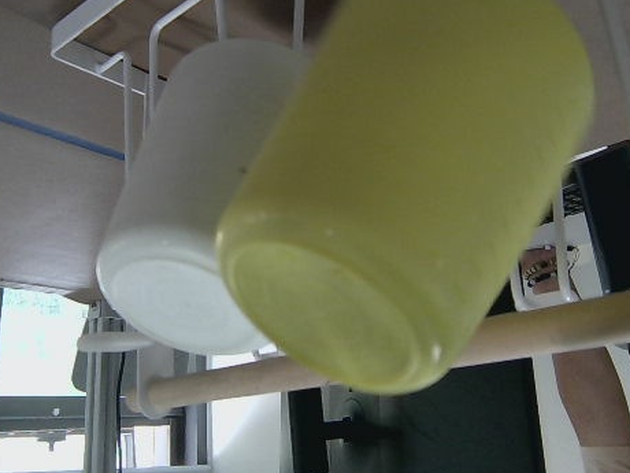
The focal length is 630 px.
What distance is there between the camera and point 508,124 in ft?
0.46

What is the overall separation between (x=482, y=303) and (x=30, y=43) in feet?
0.89

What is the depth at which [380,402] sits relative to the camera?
70.9 centimetres

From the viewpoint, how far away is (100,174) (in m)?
0.47

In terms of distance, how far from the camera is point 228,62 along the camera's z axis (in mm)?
198

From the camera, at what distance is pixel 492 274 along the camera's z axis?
13.7cm

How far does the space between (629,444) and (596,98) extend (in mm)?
874

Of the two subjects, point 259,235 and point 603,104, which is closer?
point 259,235

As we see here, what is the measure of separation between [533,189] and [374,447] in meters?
0.61

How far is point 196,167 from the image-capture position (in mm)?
170

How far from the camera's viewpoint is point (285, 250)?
0.13 meters

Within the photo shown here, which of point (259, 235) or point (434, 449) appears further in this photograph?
point (434, 449)

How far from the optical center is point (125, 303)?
0.599ft

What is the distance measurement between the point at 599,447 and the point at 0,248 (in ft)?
3.20

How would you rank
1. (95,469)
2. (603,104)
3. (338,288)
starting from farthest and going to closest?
(95,469) > (603,104) > (338,288)

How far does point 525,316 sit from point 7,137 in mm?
346

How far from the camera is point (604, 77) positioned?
1.249ft

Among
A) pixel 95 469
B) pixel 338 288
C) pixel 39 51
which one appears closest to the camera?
pixel 338 288

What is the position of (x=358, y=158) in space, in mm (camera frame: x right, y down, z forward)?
(9, -16, 129)

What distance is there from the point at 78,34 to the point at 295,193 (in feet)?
0.68

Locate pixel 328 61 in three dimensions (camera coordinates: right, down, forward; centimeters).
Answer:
(0.3, -4.2, 15.0)

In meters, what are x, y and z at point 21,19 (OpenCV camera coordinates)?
(-0.138, -0.102, 0.292)
